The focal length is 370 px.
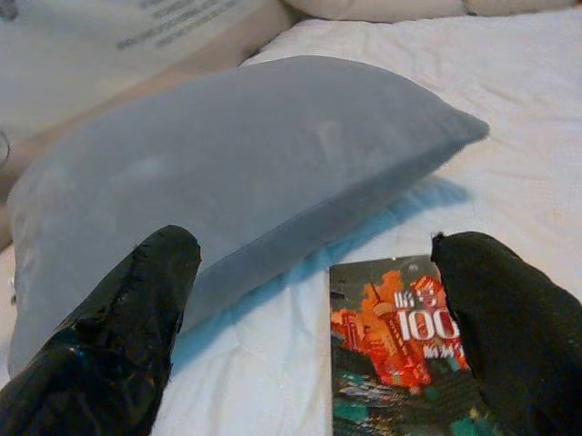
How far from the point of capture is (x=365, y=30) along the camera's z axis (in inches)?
33.66

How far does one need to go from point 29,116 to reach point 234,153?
305 millimetres

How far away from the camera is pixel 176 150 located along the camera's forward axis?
0.272m

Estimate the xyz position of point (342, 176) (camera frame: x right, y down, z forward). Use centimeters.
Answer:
(4.3, -3.3, 29.4)

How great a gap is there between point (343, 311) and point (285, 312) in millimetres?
47

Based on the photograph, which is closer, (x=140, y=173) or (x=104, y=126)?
(x=140, y=173)

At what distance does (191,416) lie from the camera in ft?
0.852

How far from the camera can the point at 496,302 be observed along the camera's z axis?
0.247 feet

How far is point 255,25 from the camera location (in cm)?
81.2

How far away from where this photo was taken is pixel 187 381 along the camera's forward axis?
277 mm

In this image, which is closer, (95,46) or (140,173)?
(140,173)

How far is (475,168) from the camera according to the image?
43.3cm

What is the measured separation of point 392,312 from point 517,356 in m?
0.231

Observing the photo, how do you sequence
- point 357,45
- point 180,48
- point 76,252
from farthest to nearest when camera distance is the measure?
point 357,45 → point 180,48 → point 76,252

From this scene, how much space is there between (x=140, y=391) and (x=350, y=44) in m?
0.857

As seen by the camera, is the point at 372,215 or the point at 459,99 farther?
the point at 459,99

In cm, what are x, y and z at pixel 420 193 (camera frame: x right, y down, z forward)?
(14.6, -2.7, 41.0)

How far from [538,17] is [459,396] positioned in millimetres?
874

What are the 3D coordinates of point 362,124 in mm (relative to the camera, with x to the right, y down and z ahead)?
(62, -78, 309)

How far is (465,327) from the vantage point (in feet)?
0.287

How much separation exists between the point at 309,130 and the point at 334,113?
3.0cm

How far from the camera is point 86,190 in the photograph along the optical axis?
0.811 feet

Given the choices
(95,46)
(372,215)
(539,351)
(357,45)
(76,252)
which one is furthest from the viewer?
(357,45)
